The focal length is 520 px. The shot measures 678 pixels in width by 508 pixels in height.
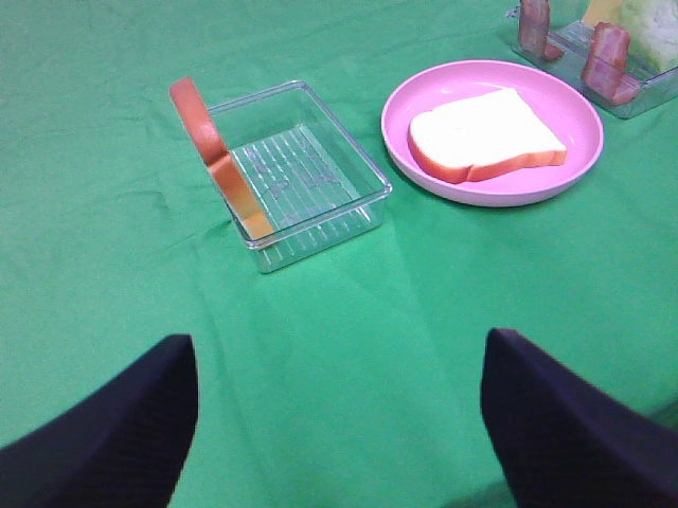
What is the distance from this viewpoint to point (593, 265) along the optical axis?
0.43 meters

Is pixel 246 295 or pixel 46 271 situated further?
pixel 46 271

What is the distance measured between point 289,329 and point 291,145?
0.22 metres

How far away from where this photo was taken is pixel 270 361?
39.1cm

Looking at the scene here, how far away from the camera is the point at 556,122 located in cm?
53.8

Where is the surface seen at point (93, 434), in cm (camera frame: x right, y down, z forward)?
(-3.6, 3.0, 7.7)

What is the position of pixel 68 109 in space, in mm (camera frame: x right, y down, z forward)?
(-317, -143, 622)

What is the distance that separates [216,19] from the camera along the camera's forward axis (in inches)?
29.56

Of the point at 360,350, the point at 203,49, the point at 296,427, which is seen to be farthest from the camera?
the point at 203,49

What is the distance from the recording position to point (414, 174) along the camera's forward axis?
48.6cm

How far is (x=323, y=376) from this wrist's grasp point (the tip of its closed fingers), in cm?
27.1

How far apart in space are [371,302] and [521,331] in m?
0.12

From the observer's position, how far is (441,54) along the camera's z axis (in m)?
0.66

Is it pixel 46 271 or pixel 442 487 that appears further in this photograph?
pixel 46 271

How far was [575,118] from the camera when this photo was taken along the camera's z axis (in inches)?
20.84

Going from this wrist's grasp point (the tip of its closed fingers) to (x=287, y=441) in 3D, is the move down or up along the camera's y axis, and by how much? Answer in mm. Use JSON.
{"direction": "down", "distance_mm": 109}

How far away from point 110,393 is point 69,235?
17.69 inches

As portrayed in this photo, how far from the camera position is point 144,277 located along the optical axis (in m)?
0.45

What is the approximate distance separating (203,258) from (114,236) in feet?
0.30

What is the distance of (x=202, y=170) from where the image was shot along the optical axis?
536 mm

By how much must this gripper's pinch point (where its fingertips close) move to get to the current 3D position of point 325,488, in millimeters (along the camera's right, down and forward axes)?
(-7, 130, 211)

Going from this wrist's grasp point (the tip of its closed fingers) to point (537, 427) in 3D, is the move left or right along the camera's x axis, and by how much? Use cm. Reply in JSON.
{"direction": "right", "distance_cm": 3.5}

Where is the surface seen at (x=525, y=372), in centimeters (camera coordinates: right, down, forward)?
(3.5, 2.6, 9.7)

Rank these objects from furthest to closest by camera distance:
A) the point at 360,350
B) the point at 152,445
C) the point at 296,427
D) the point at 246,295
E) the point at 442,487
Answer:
1. the point at 246,295
2. the point at 360,350
3. the point at 296,427
4. the point at 442,487
5. the point at 152,445

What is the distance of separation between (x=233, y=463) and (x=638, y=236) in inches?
14.69

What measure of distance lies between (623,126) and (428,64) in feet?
0.76
